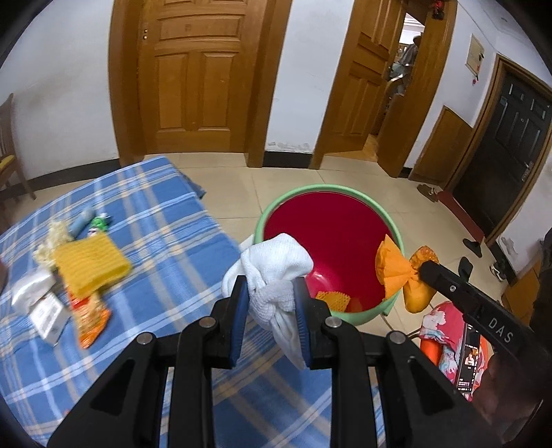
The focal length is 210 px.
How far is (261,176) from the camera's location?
1.34 m

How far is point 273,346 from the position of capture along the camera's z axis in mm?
172

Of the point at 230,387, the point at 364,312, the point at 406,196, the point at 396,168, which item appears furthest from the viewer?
the point at 396,168

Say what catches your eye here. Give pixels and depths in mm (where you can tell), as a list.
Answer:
- wrapper (393,265): 147 mm
- blue checked tablecloth (166,220): 253 mm
- white box (45,313)
- yellow sponge cloth (91,265)
- orange snack packet (89,317)
- white crumpled cloth (274,266): 110 mm

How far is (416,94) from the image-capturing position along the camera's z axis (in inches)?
48.27

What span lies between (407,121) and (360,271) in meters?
1.78

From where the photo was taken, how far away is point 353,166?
1.70m

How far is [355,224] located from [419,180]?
81.50 inches

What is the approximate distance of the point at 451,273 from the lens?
12.1cm

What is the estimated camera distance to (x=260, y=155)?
4.401ft

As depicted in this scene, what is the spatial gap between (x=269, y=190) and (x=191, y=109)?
2.574 feet

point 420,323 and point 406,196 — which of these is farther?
point 406,196

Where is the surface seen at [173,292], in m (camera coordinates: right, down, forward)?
(-0.100, 0.064, 0.190)

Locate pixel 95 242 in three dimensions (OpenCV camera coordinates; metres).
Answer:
(-0.207, 0.017, 0.182)

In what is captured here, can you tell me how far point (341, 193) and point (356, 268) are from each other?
173 millimetres

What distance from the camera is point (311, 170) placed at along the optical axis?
1.51m

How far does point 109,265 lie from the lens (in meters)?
0.17
